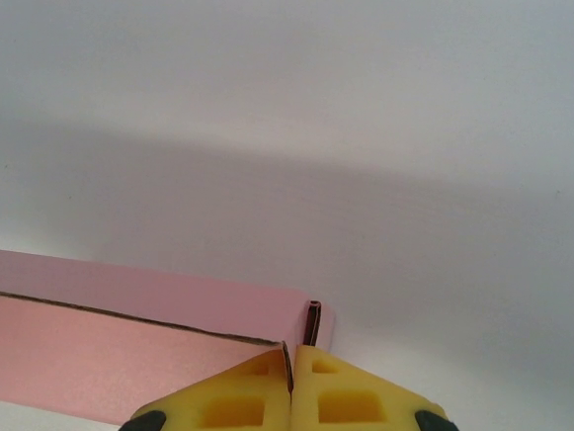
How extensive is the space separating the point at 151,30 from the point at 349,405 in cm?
28.1

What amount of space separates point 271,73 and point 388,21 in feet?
0.26

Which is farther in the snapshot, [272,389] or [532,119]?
[532,119]

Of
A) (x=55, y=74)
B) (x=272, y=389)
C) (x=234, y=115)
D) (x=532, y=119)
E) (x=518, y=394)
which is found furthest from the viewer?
(x=55, y=74)

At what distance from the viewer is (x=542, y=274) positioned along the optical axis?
0.18 m

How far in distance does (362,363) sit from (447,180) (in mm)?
103

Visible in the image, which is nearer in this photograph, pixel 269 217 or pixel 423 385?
pixel 423 385

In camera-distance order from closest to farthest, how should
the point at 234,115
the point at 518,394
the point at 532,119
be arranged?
the point at 518,394, the point at 532,119, the point at 234,115

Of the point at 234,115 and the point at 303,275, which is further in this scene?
the point at 234,115

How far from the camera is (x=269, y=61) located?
0.24 m

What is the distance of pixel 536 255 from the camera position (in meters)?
0.18

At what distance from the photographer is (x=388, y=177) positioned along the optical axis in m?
0.21

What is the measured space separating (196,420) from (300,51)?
8.94 inches

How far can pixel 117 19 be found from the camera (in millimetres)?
280

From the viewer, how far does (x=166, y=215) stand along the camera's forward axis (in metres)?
0.23

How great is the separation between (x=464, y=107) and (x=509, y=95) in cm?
2.4

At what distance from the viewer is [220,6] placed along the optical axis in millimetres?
265

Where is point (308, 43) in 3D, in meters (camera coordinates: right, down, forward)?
(0.014, -0.108, 0.243)

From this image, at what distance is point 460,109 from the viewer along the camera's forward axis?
0.21 metres

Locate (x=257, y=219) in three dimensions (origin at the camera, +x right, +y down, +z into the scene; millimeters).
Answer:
(-17, 3, 217)

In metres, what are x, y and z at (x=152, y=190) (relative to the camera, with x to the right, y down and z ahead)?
(-0.082, -0.015, 0.235)

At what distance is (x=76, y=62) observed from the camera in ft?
0.91

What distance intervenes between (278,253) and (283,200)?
3.0cm
